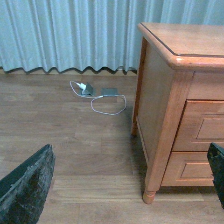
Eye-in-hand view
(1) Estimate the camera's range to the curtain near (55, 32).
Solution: roughly 143.5 centimeters
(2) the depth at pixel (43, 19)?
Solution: roughly 138.3 centimeters
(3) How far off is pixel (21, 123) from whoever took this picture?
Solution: roughly 100.8 centimeters
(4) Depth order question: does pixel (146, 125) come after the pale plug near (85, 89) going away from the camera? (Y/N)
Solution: N
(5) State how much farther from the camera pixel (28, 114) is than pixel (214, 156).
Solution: roughly 98.4 centimeters
